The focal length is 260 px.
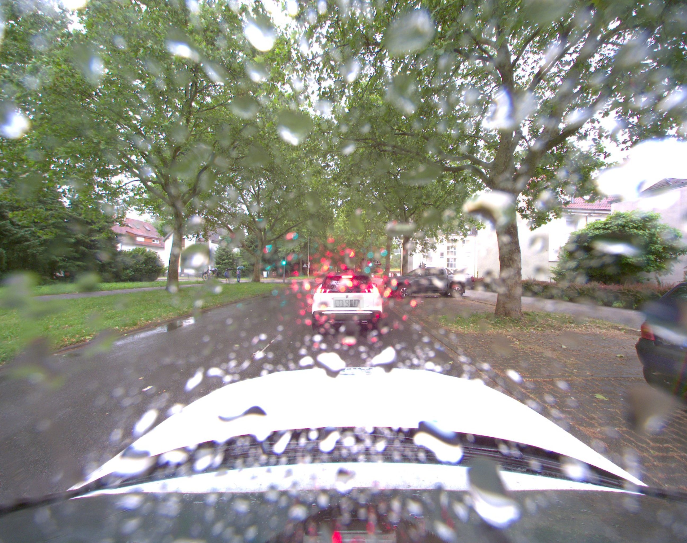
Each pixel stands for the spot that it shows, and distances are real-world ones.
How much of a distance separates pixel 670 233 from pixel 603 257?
259cm

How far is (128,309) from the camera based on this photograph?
29.4 feet

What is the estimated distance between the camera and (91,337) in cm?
573

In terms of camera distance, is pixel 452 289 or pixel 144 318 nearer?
pixel 144 318

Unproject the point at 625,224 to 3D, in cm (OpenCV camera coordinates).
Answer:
(1308, -212, 1214)

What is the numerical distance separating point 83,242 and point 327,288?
2986 cm

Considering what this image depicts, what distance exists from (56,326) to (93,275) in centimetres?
2586

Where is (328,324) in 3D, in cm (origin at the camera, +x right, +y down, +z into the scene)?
(-47, 128, 605)

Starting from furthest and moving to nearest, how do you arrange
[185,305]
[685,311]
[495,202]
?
1. [185,305]
2. [495,202]
3. [685,311]

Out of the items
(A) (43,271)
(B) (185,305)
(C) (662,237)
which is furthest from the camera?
(A) (43,271)

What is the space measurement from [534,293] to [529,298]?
175 cm

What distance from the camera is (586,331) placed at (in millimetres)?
6154

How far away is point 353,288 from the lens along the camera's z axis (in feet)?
20.0

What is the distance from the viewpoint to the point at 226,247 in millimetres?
49338

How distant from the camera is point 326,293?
20.0 feet

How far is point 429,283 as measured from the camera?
15.1m

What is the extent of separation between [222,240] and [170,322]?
46.4 meters

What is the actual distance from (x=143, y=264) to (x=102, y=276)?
4.04 m

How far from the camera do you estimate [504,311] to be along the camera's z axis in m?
7.31

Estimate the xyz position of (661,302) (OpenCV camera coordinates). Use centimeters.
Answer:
(370, 38, 303)

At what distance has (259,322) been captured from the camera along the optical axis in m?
7.78

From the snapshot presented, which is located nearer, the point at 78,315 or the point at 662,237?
the point at 78,315

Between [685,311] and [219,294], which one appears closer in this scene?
[685,311]
